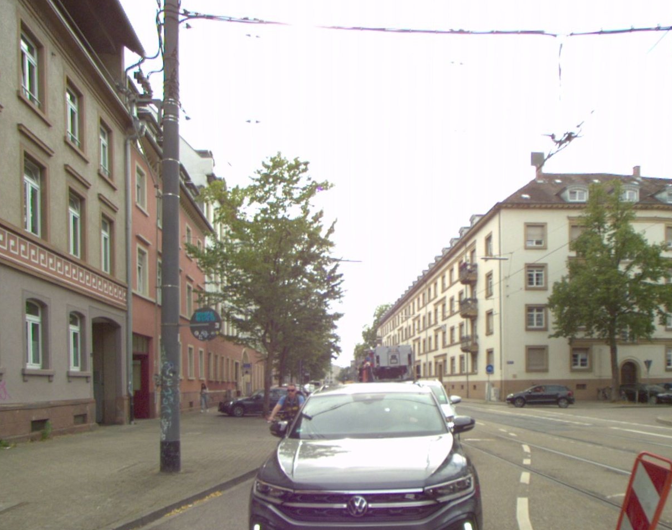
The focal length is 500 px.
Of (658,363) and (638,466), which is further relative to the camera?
(658,363)

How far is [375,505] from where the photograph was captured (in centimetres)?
306

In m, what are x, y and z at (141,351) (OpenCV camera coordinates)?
(-8.27, 3.70, 21.33)

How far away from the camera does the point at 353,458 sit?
398cm

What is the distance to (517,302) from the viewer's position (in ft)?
128

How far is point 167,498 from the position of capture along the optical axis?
6.73 meters

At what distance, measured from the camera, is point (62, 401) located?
44.3 feet

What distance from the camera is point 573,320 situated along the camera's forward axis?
3342 cm

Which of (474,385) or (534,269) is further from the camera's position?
(474,385)

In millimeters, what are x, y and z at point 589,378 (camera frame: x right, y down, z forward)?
(19634, 8710, 37782)

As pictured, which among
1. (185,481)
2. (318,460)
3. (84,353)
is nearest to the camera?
(318,460)

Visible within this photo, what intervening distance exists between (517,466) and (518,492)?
231 centimetres

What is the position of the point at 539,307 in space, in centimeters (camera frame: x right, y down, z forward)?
(1570, 334, 3899)

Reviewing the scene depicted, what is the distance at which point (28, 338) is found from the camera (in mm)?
12622

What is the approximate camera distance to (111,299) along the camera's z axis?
17474mm

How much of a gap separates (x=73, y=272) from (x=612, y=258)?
3224 centimetres

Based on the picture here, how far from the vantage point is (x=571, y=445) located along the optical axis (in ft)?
39.5

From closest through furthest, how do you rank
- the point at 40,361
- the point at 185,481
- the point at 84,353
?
the point at 185,481 → the point at 40,361 → the point at 84,353

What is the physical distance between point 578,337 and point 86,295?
1386 inches

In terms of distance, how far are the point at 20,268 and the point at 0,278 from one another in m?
0.74

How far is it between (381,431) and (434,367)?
187 ft

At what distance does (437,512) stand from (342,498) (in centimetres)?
66

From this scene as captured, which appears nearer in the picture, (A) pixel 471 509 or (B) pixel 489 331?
(A) pixel 471 509
